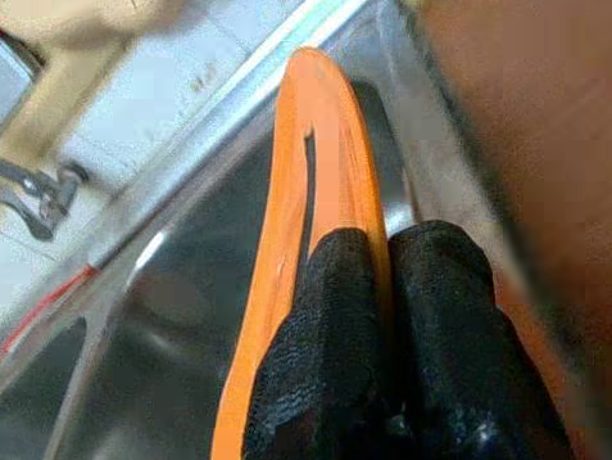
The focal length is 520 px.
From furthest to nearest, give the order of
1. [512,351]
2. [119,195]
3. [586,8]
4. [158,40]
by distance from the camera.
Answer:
1. [119,195]
2. [158,40]
3. [586,8]
4. [512,351]

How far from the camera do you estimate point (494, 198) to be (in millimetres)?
187

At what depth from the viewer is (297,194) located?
20.6 cm

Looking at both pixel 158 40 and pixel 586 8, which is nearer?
pixel 586 8

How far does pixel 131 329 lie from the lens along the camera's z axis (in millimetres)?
492

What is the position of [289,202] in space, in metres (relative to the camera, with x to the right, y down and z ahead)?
(-0.007, -0.012, 0.212)

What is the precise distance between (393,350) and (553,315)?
98 mm

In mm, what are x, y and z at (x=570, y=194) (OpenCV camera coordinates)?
(86, -11, 162)

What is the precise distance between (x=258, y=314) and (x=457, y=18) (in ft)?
0.648

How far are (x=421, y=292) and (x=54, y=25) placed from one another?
482 millimetres

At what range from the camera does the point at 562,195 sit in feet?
0.539

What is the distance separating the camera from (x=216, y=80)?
19.11 inches

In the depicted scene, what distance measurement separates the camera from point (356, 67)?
0.342 m

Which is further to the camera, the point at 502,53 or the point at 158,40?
the point at 158,40

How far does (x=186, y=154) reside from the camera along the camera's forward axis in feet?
1.672

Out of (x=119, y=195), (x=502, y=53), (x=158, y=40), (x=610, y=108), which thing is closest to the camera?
(x=610, y=108)

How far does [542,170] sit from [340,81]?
0.081m

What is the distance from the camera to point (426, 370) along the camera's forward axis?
6.2 cm

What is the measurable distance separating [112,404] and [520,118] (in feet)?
1.339

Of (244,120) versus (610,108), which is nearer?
(610,108)

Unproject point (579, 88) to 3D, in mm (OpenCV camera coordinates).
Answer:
(102, -53, 183)

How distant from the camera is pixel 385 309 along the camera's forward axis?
7.3 centimetres

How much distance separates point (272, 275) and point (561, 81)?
14.2cm
